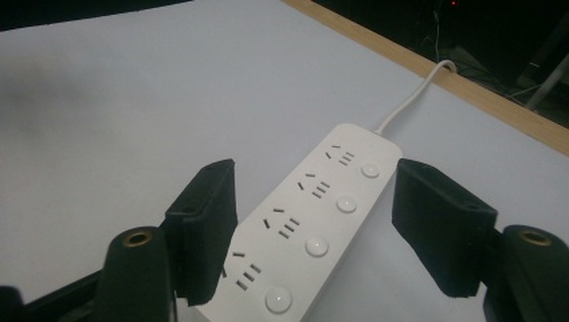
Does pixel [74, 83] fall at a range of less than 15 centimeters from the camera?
no
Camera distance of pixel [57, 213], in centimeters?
About 22.7 centimeters.
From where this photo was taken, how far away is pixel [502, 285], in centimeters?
Maybe 6.4 centimeters.
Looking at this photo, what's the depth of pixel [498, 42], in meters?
1.617 meters or so.
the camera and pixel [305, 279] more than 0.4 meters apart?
no
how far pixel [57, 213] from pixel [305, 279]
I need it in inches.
About 7.9 inches apart.
